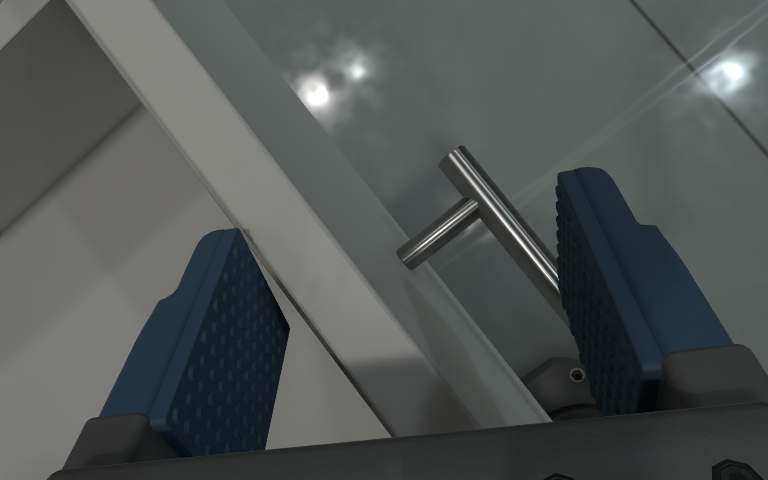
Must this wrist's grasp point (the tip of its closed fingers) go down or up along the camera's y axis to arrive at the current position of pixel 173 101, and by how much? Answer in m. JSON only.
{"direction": "up", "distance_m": 0.040}

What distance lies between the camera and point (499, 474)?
60 millimetres

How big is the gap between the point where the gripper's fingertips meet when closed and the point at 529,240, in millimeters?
68

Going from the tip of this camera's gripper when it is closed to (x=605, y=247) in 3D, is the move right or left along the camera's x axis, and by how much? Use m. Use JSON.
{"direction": "right", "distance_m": 0.034}

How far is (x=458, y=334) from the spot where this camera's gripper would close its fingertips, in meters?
0.067

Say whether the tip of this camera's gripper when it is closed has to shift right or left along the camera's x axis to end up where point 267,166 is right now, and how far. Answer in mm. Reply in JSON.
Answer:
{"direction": "left", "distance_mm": 34}

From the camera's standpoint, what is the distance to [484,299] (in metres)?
0.982

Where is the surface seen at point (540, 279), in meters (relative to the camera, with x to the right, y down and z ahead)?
(0.055, 0.014, 0.182)

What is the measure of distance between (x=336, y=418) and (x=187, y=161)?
0.446 ft

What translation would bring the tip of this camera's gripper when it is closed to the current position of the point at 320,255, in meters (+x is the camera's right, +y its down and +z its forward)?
(-0.021, -0.001, -0.005)

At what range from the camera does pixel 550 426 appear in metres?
0.063

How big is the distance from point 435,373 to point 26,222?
0.243 meters

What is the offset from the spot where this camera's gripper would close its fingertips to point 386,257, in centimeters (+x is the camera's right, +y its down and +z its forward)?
(-0.5, 0.1, 3.8)

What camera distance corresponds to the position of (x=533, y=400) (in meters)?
0.245

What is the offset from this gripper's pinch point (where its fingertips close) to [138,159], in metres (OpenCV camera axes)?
(-0.125, -0.044, 0.123)

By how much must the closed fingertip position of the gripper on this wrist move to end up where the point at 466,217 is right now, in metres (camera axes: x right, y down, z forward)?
(0.024, -0.013, 0.056)

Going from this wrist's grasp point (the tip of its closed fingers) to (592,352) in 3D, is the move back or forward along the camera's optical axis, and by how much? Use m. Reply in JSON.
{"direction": "back", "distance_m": 0.029}

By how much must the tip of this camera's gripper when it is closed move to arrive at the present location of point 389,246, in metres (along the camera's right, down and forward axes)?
(-0.004, -0.003, 0.059)

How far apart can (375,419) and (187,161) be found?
0.460 ft

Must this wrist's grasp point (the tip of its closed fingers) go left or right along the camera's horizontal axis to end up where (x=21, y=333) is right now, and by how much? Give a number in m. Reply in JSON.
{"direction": "left", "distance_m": 0.190}
